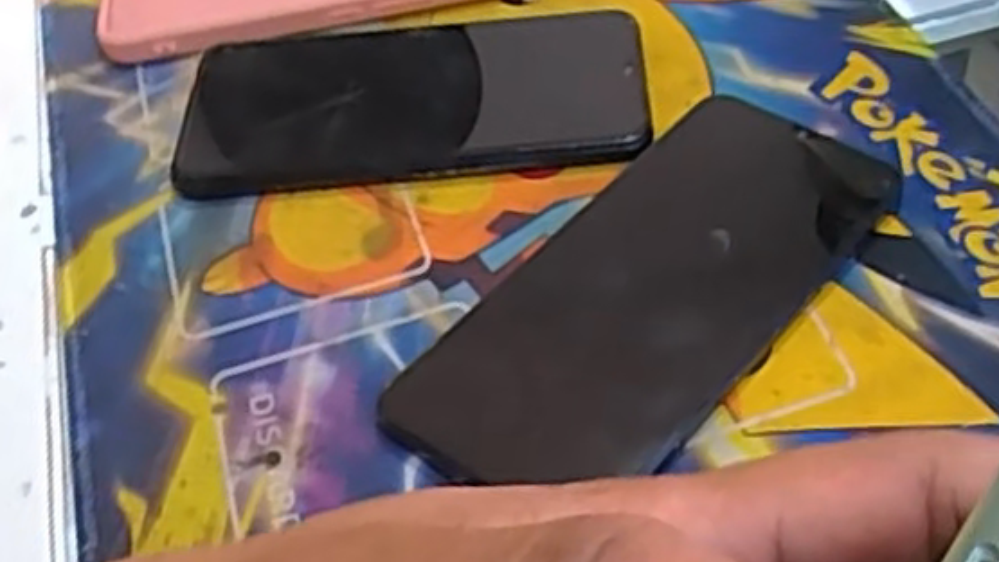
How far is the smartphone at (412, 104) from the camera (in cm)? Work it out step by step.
Edge pixels: (181, 125), (645, 83)
True size across the view ≈ 16.2 cm
Size in pixels = √((645 − 181)² + (125 − 83)²) = 466 px
Focal length ≈ 1190 px
Distance = focal length × true size ÷ size in pixels = 1190 × 16.2 ÷ 466 = 41.4 cm
